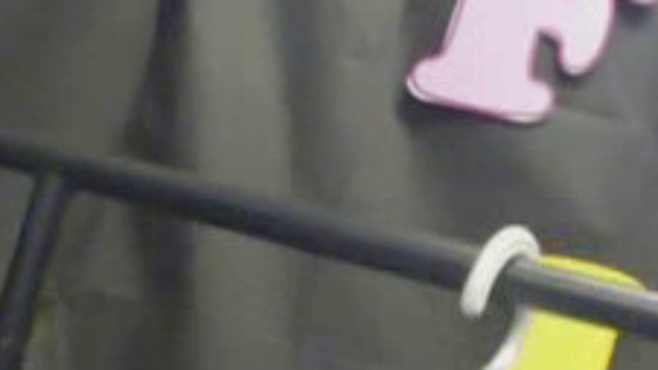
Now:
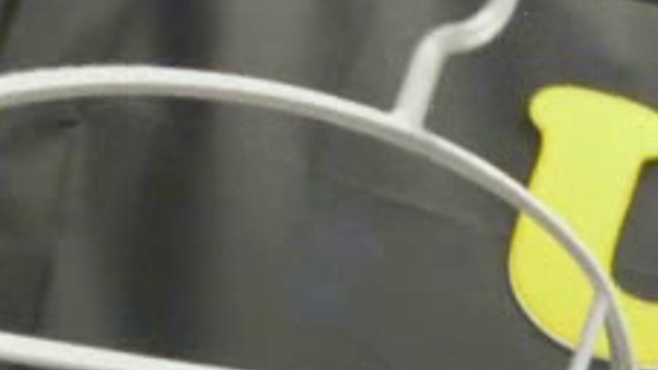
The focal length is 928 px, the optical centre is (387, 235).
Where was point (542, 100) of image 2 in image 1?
hidden
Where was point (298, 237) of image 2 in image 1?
out of view
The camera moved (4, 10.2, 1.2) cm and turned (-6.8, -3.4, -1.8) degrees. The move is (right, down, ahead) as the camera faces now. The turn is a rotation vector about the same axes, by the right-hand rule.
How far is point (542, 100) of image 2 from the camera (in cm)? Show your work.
Same point in image 1: hidden, so can't triangulate
Estimated depth ≈ 111.1 cm
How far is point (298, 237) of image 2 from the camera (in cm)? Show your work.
Same point in image 1: out of view, so can't triangulate
Estimated depth ≈ 107.8 cm
